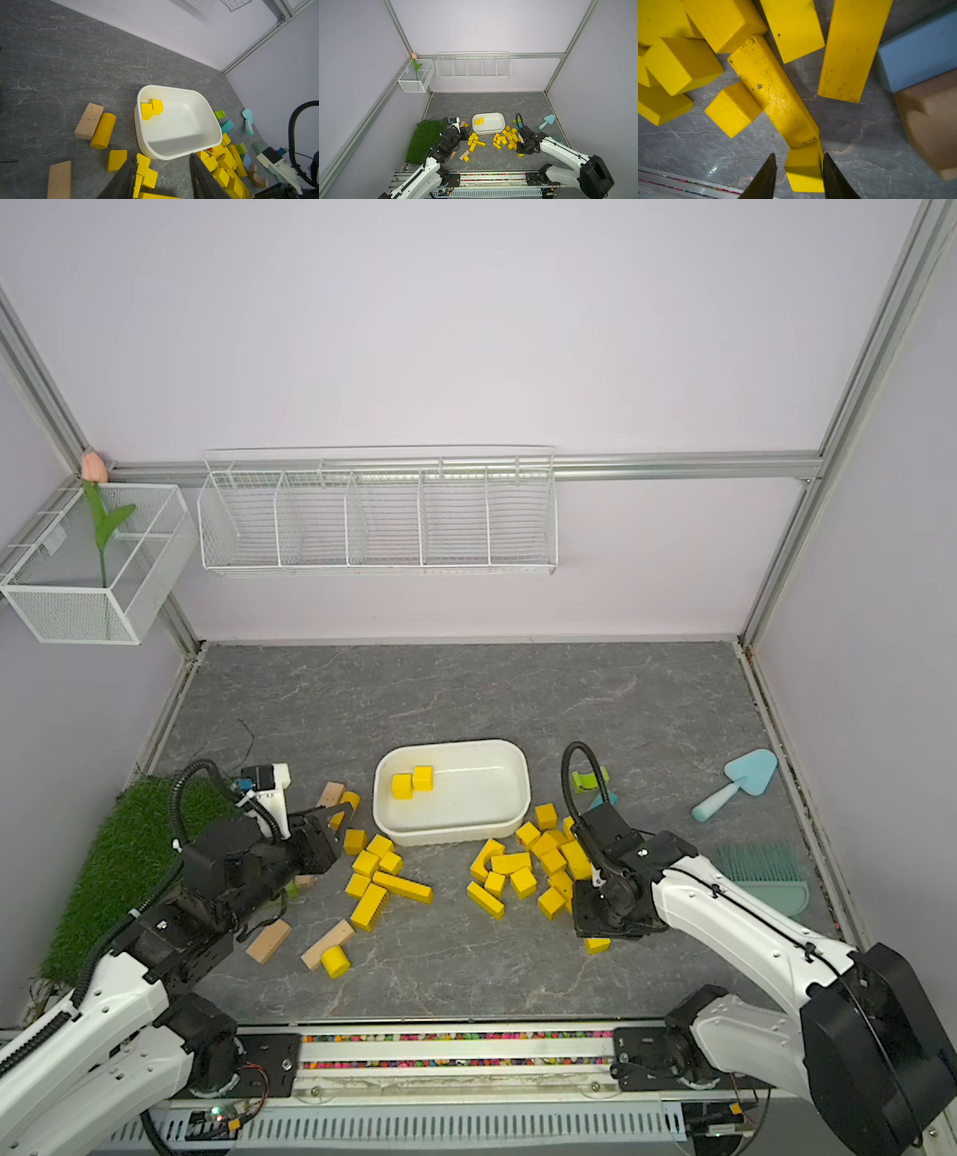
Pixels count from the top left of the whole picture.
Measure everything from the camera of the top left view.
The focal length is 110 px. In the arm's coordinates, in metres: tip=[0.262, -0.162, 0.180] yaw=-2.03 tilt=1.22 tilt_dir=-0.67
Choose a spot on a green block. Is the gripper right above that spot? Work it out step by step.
Green block: pixel (219, 114)
Going straight down, the gripper lands at: (116, 181)
Error right in the picture ≈ 0.355 m
Error up in the picture ≈ 0.228 m
Picture right, in the arm's axes = (cos(yaw), sin(yaw)) = (cos(-2.03), sin(-2.03)) = (-0.443, -0.896)
Picture up, in the arm's axes = (-sin(yaw), cos(yaw)) = (0.896, -0.443)
Move = error right * picture right + error up * picture up = 0.355 * (-0.443, -0.896) + 0.228 * (0.896, -0.443) = (0.047, -0.419) m
Goal = tip + move = (0.262, -0.162) + (0.047, -0.419) = (0.309, -0.581) m
Distance to move = sqrt(0.047^2 + (-0.419)^2) = 0.422 m
Lined up (within 0.02 m)? 0.422 >= 0.02, so no
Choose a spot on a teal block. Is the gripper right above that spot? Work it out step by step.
Teal block: pixel (226, 126)
Going straight down, the gripper lands at: (116, 181)
Error right in the picture ≈ 0.359 m
Error up in the picture ≈ 0.173 m
Picture right, in the arm's axes = (cos(yaw), sin(yaw)) = (cos(-2.03), sin(-2.03)) = (-0.443, -0.896)
Picture up, in the arm's axes = (-sin(yaw), cos(yaw)) = (0.896, -0.443)
Move = error right * picture right + error up * picture up = 0.359 * (-0.443, -0.896) + 0.173 * (0.896, -0.443) = (-0.004, -0.398) m
Goal = tip + move = (0.262, -0.162) + (-0.004, -0.398) = (0.258, -0.560) m
Distance to move = sqrt((-0.004)^2 + (-0.398)^2) = 0.398 m
Lined up (within 0.02 m)? 0.398 >= 0.02, so no
